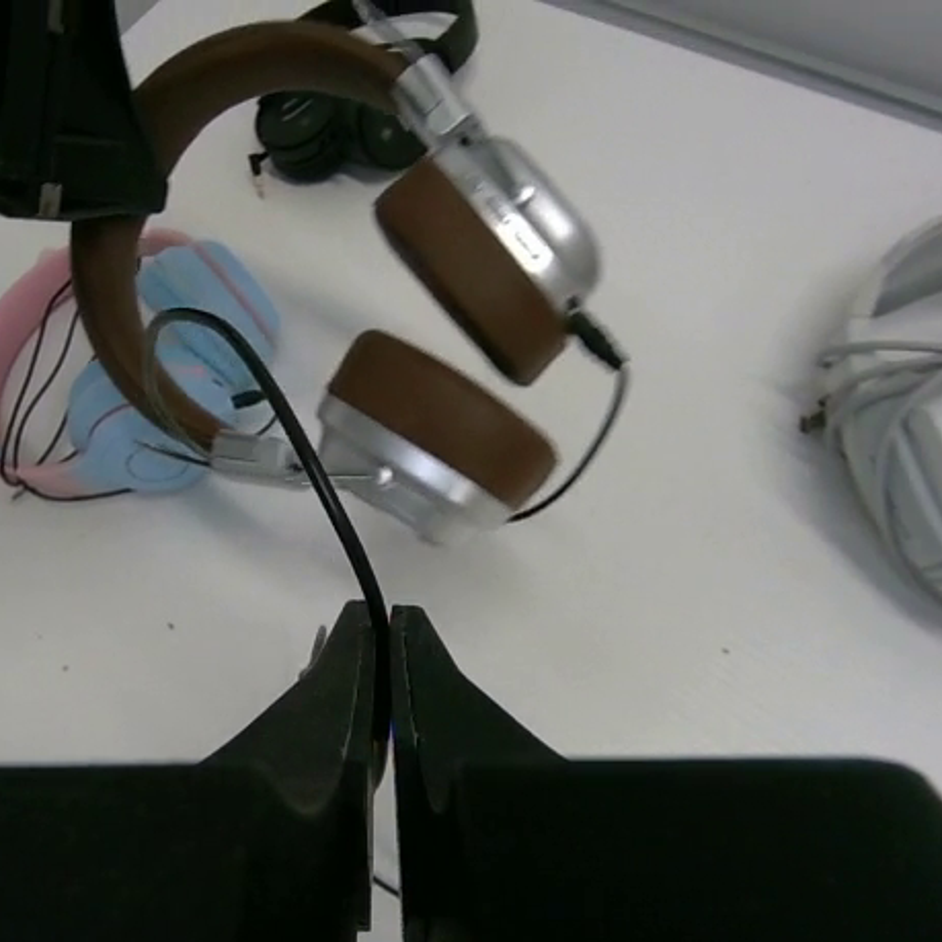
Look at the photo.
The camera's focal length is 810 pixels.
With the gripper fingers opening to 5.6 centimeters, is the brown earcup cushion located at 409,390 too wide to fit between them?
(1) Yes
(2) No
(2)
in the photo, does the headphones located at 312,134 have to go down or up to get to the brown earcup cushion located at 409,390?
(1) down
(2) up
(1)
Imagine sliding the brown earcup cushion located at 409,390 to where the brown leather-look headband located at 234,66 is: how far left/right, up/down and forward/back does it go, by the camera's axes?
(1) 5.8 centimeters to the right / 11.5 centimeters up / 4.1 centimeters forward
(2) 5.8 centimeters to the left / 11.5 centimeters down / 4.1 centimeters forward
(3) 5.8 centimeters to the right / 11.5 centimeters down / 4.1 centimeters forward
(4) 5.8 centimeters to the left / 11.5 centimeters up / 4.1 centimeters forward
(4)
